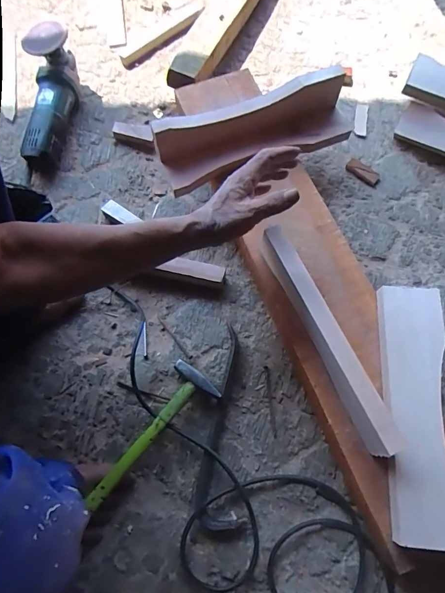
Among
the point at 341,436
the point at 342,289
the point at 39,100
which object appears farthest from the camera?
the point at 39,100

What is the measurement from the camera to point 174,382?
591 mm

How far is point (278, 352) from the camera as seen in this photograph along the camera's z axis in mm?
599

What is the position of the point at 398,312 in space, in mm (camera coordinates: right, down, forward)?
(251, 24, 531)

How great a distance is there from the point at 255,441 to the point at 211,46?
735 millimetres

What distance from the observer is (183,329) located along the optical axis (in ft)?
2.04

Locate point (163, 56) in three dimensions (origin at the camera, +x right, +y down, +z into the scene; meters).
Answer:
(-0.131, -0.533, 0.834)

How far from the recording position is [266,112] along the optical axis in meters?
0.60

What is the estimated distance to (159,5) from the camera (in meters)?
0.91

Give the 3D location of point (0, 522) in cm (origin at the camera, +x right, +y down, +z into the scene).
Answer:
(-11.0, 11.2, 18.4)

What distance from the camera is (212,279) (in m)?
0.61

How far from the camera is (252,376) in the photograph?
58.7 cm

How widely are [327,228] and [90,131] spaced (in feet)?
1.69

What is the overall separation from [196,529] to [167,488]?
0.216 feet

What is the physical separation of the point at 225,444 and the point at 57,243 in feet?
1.19

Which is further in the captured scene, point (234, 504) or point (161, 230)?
point (234, 504)

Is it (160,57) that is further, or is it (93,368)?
(160,57)

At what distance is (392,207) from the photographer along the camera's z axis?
0.69 meters

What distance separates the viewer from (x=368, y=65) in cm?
82.2

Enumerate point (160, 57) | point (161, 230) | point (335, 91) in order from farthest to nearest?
1. point (160, 57)
2. point (335, 91)
3. point (161, 230)

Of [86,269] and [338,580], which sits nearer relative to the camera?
[86,269]

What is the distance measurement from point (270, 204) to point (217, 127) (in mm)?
238

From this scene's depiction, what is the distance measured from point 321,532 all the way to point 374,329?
0.29 m
